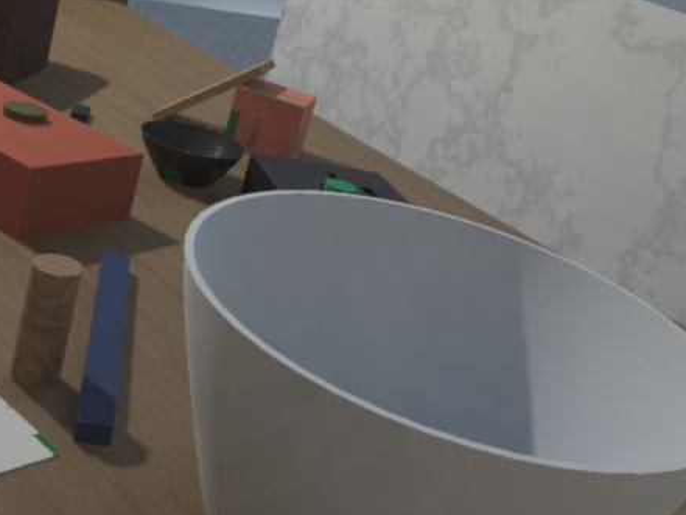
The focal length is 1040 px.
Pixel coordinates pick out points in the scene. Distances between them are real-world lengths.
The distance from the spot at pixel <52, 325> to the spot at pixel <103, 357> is 4.1 cm.
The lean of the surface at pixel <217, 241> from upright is 13 deg.
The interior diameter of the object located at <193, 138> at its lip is 7.7 cm.
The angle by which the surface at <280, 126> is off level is 90 deg.
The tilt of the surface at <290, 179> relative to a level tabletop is 0 deg.
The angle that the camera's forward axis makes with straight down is 69 deg.
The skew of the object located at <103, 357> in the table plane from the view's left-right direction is 81 deg.
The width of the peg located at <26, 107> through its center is 2.8 cm.
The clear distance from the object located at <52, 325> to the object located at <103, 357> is 1.0 cm.
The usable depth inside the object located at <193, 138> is 2.4 cm.
